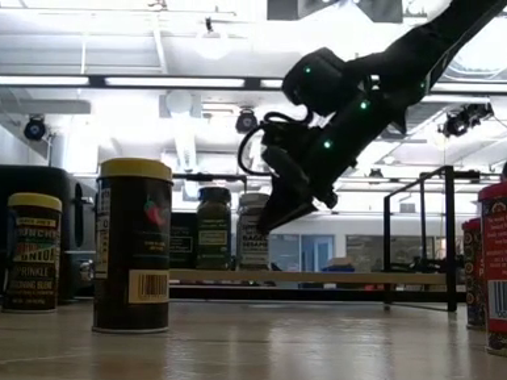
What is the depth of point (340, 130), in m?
0.499
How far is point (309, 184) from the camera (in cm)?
47.1
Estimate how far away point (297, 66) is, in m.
0.529
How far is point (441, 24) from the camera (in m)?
0.471
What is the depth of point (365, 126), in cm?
49.3
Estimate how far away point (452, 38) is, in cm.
46.3
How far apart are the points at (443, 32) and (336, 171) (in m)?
0.183
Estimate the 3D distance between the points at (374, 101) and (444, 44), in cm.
8.8
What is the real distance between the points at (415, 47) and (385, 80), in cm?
4.2
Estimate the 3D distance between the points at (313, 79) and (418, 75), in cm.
11.5
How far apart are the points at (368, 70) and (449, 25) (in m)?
0.095
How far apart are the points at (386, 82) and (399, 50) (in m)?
0.034
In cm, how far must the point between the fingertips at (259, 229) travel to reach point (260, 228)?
1.0
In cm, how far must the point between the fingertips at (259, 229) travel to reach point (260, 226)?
1.0
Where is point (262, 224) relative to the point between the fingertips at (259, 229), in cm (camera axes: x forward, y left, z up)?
-1.2, -0.2, 0.7
